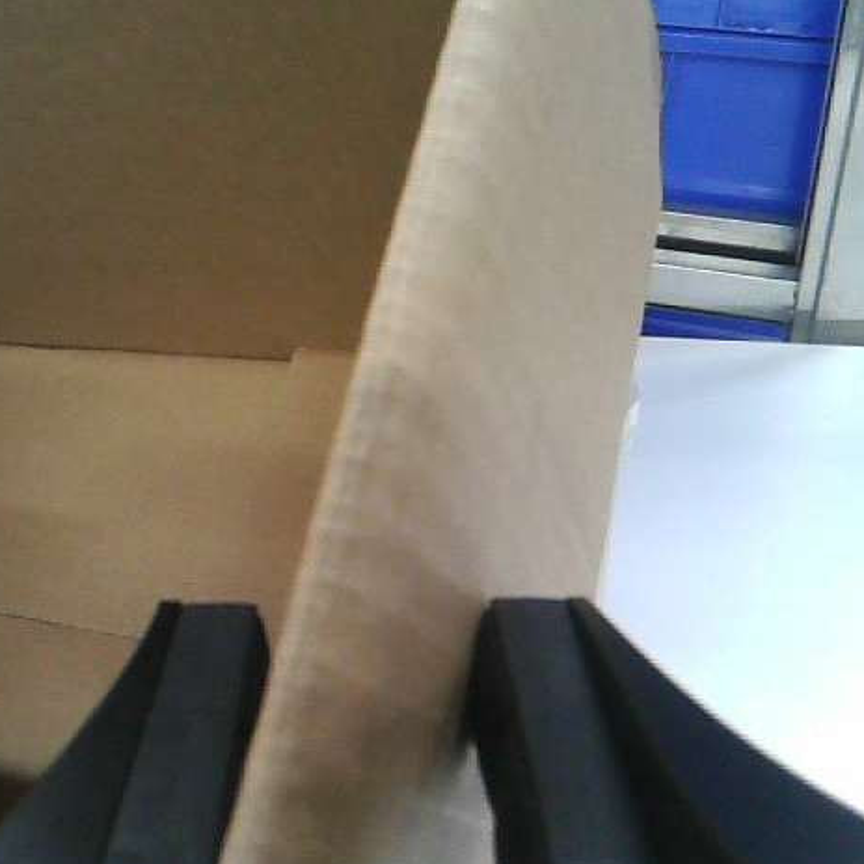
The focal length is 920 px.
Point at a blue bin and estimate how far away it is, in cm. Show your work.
Location: (743, 95)
Edges: (731, 212), (746, 36)
Size in pixels = sqrt((746 - 731)^2 + (212 - 36)^2) = 177 px
Physical size ≈ 14.7 cm
Distance from the camera = focal length * physical size / size in pixels = 920 * 14.7 / 177 = 76.4 cm
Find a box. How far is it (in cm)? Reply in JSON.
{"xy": [246, 291], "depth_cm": 33.6}
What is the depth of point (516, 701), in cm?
8.6
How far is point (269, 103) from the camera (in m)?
0.234
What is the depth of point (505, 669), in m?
0.091
